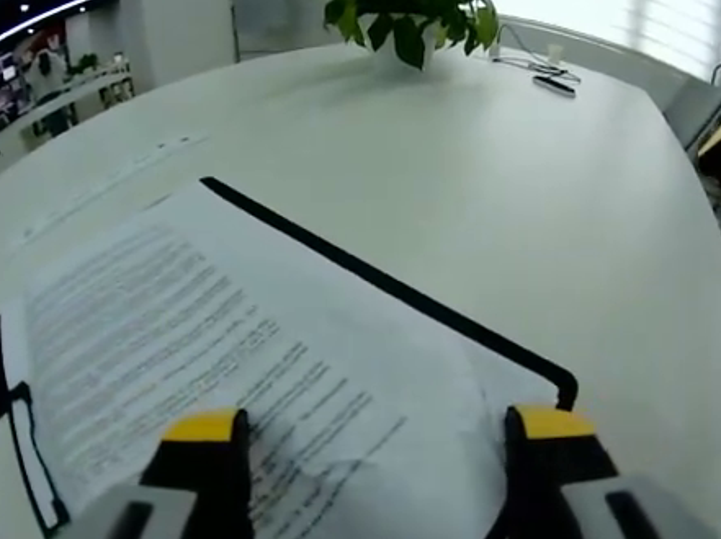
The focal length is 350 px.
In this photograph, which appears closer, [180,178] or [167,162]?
[180,178]

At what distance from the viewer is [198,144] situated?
35.7 centimetres

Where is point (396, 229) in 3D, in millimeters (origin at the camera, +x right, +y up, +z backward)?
(23, 26, -222)

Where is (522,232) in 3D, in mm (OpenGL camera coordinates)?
(111, 25, -218)

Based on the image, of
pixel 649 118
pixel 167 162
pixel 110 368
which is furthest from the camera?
pixel 649 118

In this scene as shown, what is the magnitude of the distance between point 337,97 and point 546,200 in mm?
354

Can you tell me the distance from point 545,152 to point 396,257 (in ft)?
0.816

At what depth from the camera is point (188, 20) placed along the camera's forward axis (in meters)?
1.856

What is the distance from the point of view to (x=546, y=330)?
158mm

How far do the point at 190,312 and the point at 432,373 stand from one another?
0.120 m

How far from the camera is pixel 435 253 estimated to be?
0.668 feet

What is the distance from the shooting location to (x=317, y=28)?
7.511 feet

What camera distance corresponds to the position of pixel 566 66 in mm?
1072

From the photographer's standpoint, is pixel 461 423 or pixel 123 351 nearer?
pixel 461 423

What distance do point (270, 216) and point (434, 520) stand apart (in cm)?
20.8

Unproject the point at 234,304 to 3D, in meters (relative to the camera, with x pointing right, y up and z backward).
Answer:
(-0.063, -0.018, -0.164)

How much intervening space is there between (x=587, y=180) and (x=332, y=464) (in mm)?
331

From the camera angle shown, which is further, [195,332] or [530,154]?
[530,154]

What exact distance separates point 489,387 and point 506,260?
0.099 m

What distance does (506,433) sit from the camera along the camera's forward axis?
101 mm

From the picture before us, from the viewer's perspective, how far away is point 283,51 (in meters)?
2.609

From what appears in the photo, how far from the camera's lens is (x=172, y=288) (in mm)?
174

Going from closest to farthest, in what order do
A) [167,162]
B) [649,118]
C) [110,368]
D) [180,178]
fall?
[110,368] < [180,178] < [167,162] < [649,118]
